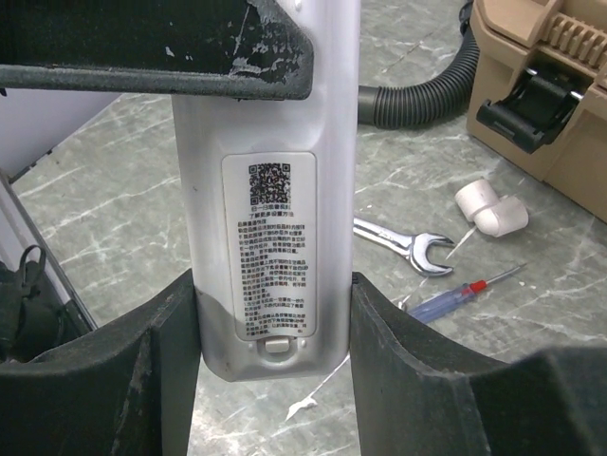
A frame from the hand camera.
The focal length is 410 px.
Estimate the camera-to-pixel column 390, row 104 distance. 0.480 m
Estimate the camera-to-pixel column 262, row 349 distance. 0.126 m
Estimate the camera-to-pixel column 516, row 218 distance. 0.410 m
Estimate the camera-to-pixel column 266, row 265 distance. 0.116 m
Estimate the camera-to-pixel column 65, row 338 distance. 0.454 m
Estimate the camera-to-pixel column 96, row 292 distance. 0.487 m
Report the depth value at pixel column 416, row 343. 0.081 m
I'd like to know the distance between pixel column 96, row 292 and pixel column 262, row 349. 0.433 m
